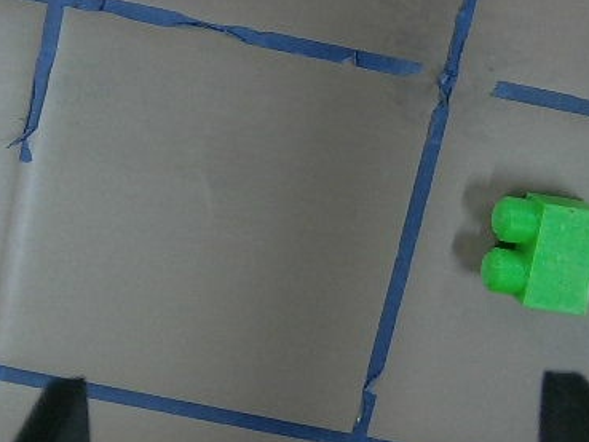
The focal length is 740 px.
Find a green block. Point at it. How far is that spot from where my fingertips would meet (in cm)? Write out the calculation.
Where the fingertips would meet: at (310, 391), depth ≈ 16.0 cm
Green block: at (545, 259), depth ≈ 42.5 cm
Ahead = object depth - fingertip depth = 42.5 - 16.0 = 26.5 cm
Right of the fingertips ≈ 15.4 cm
Down from the fingertips ≈ 2.0 cm
Distance = √(ahead² + right² + down²) = √(26.5² + 15.4² + 2.0²) = 30.7 cm
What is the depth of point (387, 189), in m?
0.456
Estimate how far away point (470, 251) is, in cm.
46.0
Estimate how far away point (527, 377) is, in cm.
47.3
